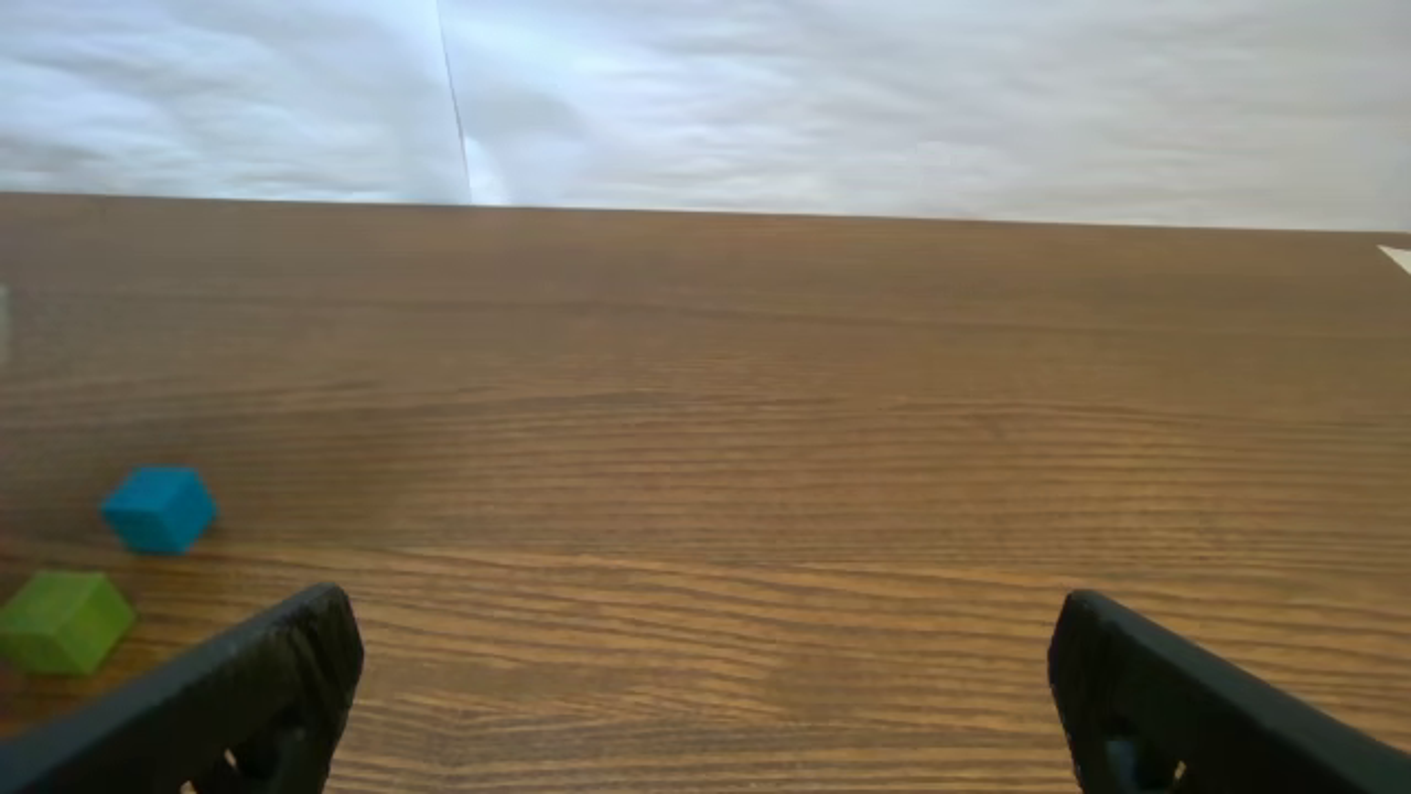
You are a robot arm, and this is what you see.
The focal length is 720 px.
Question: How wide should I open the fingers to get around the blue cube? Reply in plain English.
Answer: Around 41 mm across.

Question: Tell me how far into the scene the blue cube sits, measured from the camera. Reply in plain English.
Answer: About 302 mm.

